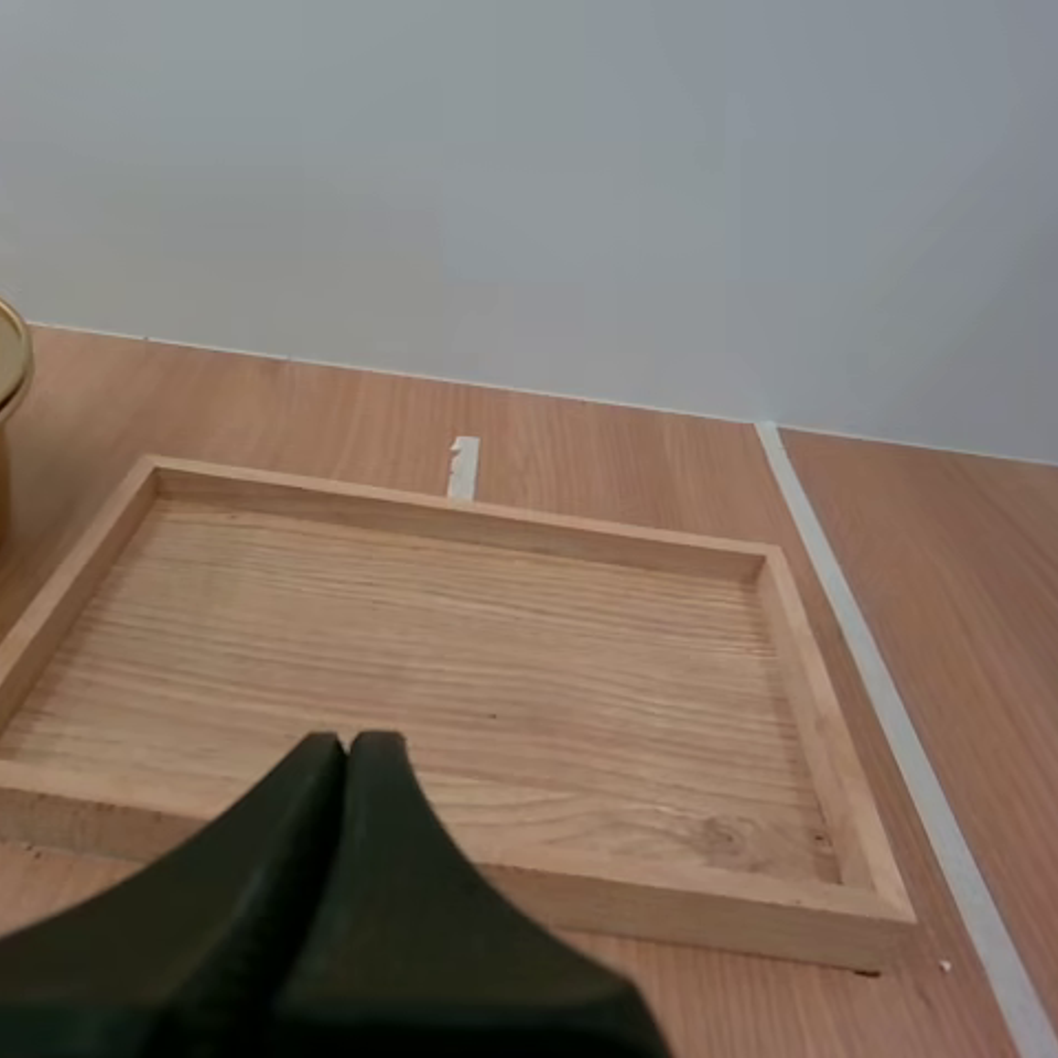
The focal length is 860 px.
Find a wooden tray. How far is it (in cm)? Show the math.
Position in the image: (607, 693)
Edge pixels: (8, 639), (858, 765)
Span in the image = sqrt((858 - 8)^2 + (765 - 639)^2) = 859 px
True span: about 26.0 cm
Depth = focal length * true span / span in the image = 860 * 26.0 / 859 = 26.0 cm
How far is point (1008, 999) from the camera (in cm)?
22.5
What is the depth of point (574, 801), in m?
0.252
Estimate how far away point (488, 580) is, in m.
0.328
